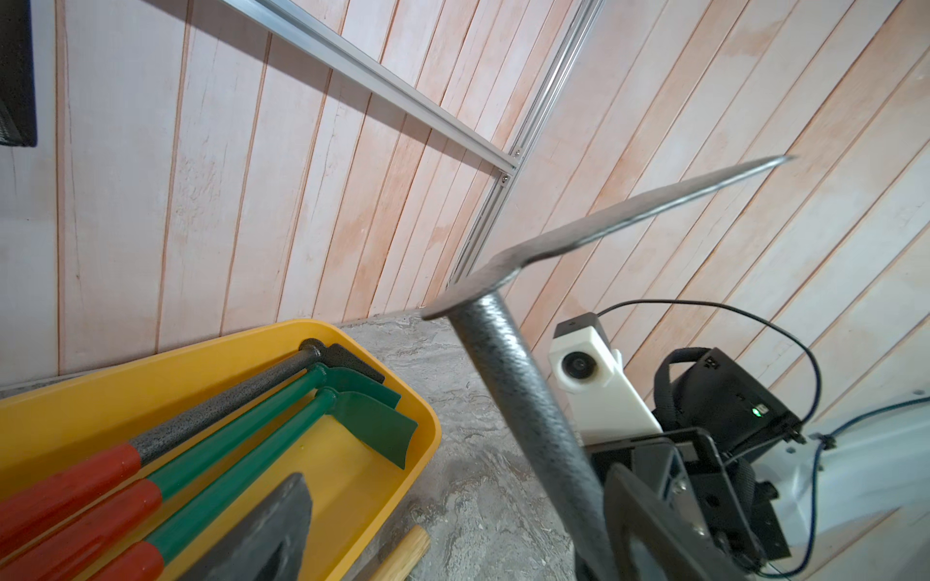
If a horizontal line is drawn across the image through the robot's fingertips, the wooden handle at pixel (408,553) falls below it.
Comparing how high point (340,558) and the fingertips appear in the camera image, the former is lower.
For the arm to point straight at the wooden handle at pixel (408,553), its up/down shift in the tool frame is 25.8 cm down.
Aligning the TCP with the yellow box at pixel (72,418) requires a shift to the left.
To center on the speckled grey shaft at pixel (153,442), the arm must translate left.
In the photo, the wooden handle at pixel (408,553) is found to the left of the gripper.
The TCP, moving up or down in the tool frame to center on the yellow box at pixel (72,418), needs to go 10.2 cm down.
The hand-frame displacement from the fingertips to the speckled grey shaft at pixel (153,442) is 22.1 cm to the left, 10.7 cm down and 10.5 cm forward.
